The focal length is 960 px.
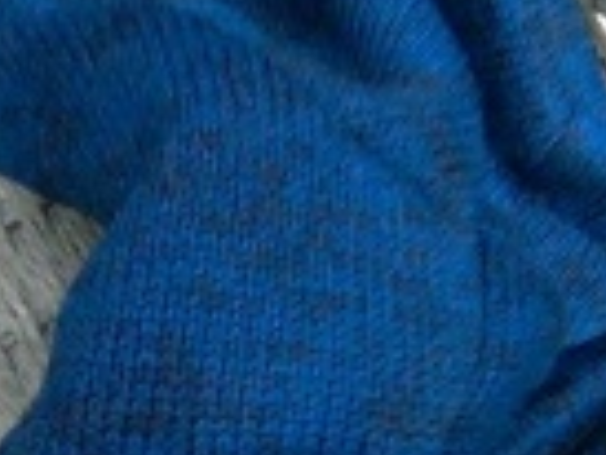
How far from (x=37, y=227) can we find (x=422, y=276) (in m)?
0.14

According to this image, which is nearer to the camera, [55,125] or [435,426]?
[435,426]

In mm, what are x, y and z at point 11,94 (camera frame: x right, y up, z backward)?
(-50, 23, -161)

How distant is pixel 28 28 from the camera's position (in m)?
0.16

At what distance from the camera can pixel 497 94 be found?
140 mm

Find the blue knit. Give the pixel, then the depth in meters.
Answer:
[329,298], 0.104 meters

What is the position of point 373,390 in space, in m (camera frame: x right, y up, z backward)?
(0.008, -0.019, -0.112)

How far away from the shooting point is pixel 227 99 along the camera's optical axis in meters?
0.13

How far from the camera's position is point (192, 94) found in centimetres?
12.8

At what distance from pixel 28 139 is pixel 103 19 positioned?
0.03 metres

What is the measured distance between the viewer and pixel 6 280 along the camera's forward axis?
22.0 cm

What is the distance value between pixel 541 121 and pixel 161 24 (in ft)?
0.18

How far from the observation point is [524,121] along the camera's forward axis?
138 millimetres

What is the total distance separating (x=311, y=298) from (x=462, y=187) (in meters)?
0.03

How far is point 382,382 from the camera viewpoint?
0.11m

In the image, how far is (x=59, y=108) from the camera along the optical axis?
0.15 m

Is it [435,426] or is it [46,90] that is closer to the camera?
[435,426]
